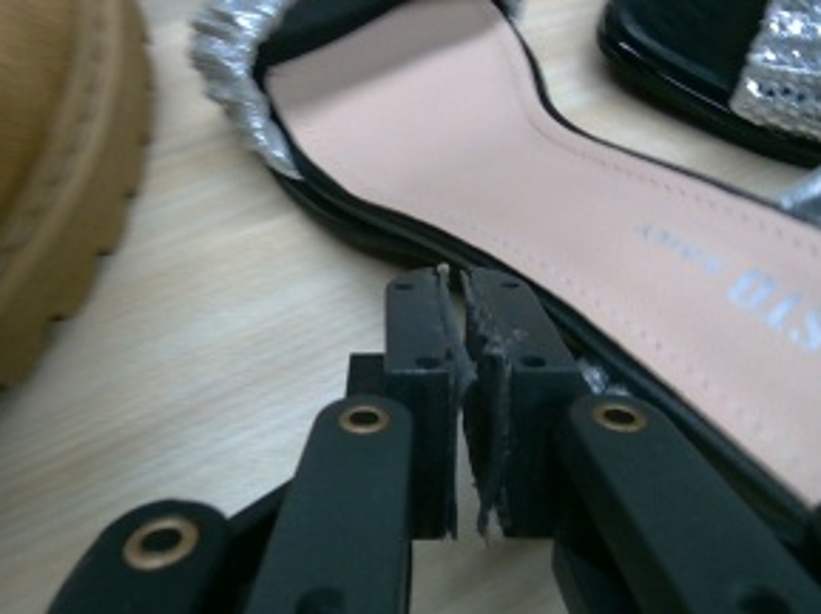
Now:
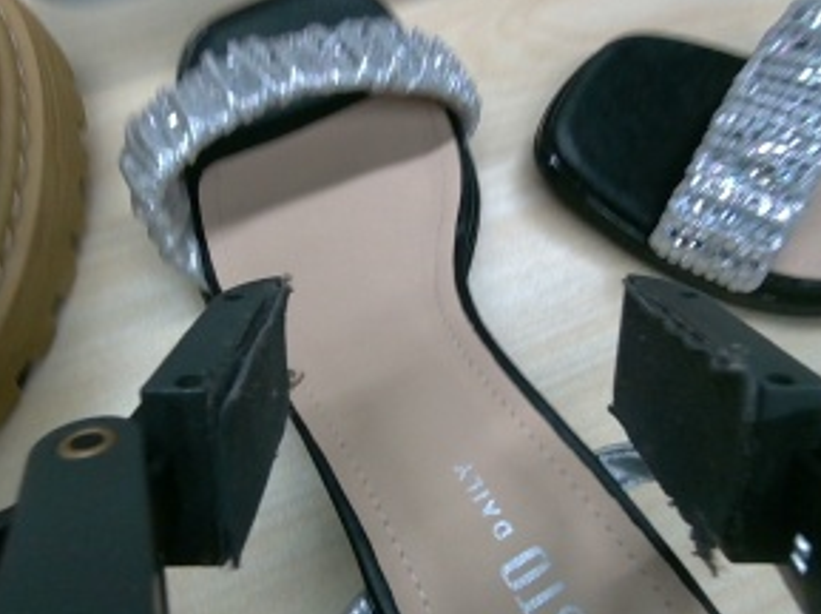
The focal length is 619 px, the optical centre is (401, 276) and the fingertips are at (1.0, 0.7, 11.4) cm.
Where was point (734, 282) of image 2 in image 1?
out of view
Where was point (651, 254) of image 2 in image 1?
[733, 121]
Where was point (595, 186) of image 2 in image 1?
[667, 59]
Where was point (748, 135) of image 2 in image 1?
out of view
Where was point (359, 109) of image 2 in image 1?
[407, 7]
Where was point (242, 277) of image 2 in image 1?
[337, 152]
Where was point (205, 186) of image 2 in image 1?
[273, 82]
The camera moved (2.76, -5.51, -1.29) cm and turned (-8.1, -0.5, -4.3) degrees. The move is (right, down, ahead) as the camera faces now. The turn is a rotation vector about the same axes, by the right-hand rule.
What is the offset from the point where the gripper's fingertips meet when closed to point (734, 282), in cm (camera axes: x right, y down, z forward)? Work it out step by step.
Match in image 1: out of view, so can't triangulate
Depth: about 17.1 cm
Right of the camera = (x - centre x) * depth / focal length = (734 - 401) * 17.1 / 619 = 9.2 cm
Down from the camera = (y - centre y) * depth / focal length = (282 - 276) * 17.1 / 619 = 0.2 cm
Offset = (right, down, depth) - fingertips = (9.2, 0.2, 17.1) - (1.0, 0.7, 11.4) = (8.2, -0.5, 5.7) cm
If I closed now, would that point be between the fingertips? no
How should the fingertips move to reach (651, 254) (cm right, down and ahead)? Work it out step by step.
Match in image 1: (733, 121)
Lens distortion: small
With the camera's turn undone = (733, 121) rotated by (8.1, 0.5, 4.3) degrees = (770, 50)
Shift in y = 50 - 254 = -204 px
Pixels from centre = 50 - 276 = -226 px
Depth = (focal length * move down - pixels from centre * move ahead) / shift = (619 * (-5.51) - (-226) * (-1.29)) / (-204) = (-3410.69 - 291.54) / (-204) = -3702.23 / (-204) = 18.1 cm
Right of the camera = (x - centre x) * depth / focal length = (651 - 401) * 18.1 / 619 = 7.3 cm
Down from the camera = (y - centre y) * depth / focal length = (254 - 276) * 18.1 / 619 = -0.6 cm
Offset = (right, down, depth) - fingertips = (7.3, -0.6, 18.1) - (1.0, 0.7, 11.4) = (6.3, -1.3, 6.7) cm
If I closed now, would that point be between the fingertips? no
